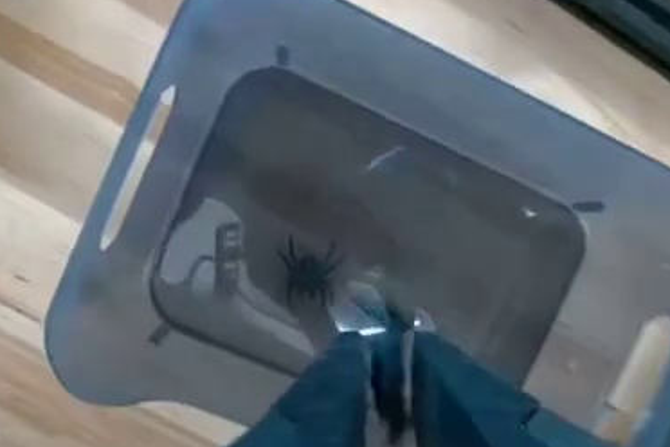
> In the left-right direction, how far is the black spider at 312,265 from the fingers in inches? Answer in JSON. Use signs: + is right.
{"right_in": -0.9}
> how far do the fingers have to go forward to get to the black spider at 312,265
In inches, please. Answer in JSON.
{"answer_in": 5.6}
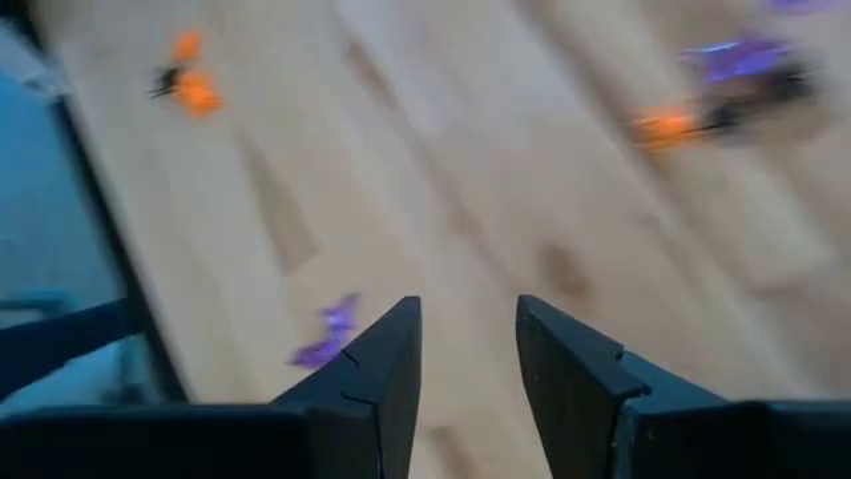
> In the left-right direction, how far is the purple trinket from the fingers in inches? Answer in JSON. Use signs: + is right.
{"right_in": -2.9}
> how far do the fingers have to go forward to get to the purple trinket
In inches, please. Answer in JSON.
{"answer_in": 5.2}
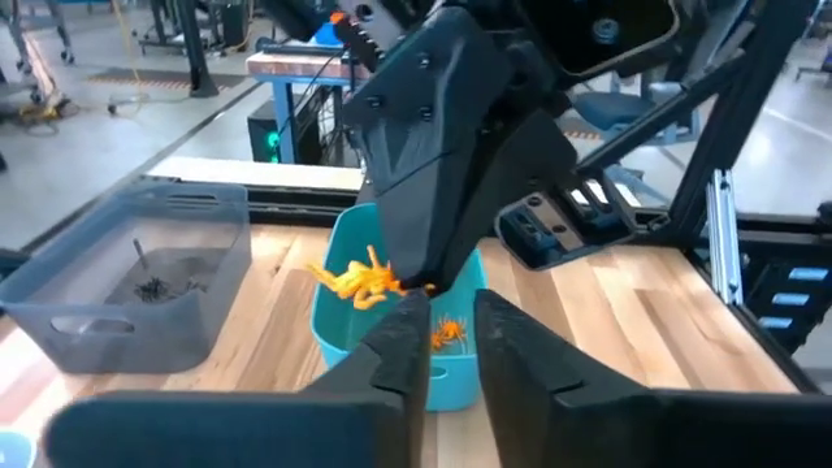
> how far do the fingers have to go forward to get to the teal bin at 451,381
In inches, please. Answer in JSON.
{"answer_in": 5.8}
